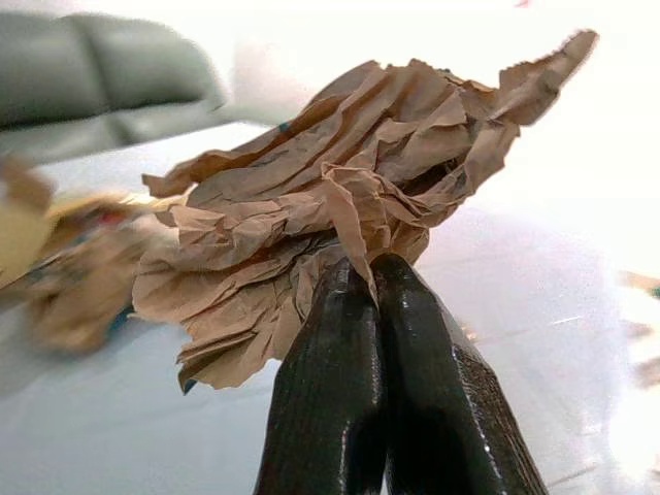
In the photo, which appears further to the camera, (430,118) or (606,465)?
(606,465)

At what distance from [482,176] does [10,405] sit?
0.273 m

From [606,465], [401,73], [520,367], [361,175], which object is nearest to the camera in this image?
[361,175]

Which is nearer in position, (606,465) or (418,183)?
(418,183)

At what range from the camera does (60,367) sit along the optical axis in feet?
0.851

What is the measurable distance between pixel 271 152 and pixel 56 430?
0.194m

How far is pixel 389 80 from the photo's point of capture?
14.3cm

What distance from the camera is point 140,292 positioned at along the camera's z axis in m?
0.132

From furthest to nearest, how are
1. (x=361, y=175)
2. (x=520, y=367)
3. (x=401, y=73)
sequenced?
(x=520, y=367) → (x=401, y=73) → (x=361, y=175)

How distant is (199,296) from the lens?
5.02 inches

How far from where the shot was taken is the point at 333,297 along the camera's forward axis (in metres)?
0.072

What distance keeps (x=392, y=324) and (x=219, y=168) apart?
0.364 feet

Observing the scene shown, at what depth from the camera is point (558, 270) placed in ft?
1.393

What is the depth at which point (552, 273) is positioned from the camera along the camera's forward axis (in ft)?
1.368

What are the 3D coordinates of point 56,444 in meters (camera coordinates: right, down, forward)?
(-0.141, 0.105, 0.214)

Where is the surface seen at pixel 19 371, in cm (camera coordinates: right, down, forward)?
(-19.1, 8.0, 25.5)

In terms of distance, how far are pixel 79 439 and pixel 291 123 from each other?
19.8cm

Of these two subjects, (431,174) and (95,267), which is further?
(95,267)

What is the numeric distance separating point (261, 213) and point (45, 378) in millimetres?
209

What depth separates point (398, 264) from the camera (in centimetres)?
8.4

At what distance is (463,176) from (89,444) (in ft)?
0.742

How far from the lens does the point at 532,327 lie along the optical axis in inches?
13.12

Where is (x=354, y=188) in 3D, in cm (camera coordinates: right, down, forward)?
(0.6, -1.4, 10.7)
